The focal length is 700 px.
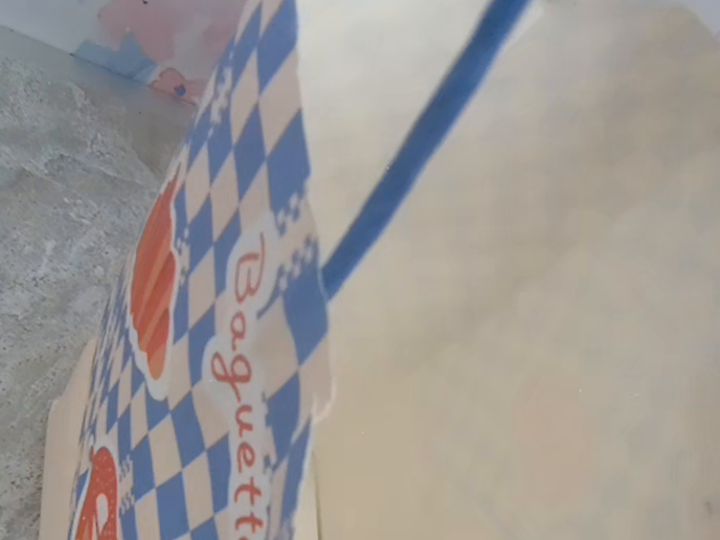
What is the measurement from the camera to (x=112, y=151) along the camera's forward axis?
0.443 meters

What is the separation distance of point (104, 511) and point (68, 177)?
30.9 centimetres

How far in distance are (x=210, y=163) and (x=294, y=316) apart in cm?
4.1

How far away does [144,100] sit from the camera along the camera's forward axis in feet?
1.605

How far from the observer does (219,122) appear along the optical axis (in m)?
0.129

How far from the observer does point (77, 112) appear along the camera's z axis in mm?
442

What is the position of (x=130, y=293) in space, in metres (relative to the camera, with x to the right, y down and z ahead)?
(-0.052, 0.005, 0.153)

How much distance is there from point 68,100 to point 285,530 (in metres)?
0.412

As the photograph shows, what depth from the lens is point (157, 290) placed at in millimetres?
139

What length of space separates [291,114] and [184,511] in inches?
2.51

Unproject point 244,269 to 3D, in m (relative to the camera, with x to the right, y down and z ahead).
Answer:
(-0.019, 0.000, 0.113)

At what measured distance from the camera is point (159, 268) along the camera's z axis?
141 millimetres

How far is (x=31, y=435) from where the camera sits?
0.324 meters

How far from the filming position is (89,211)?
41.0 centimetres

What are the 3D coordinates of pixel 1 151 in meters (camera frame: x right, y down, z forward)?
(-0.207, -0.063, 0.396)

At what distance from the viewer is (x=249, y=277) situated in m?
0.112
